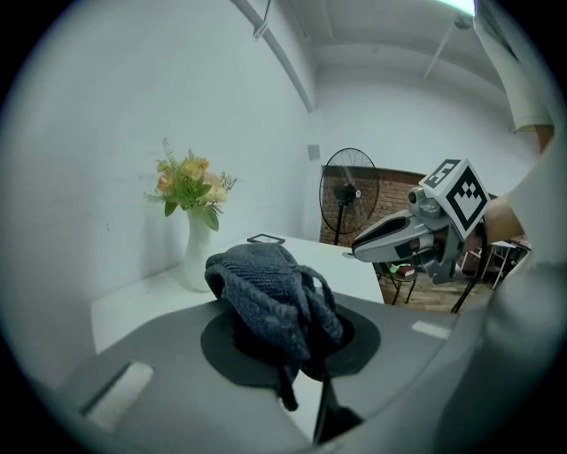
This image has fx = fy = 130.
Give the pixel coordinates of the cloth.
271,292

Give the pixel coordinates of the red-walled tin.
no red-walled tin visible

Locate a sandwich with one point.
can't see any sandwich

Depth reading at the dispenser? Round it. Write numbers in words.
dispenser not found

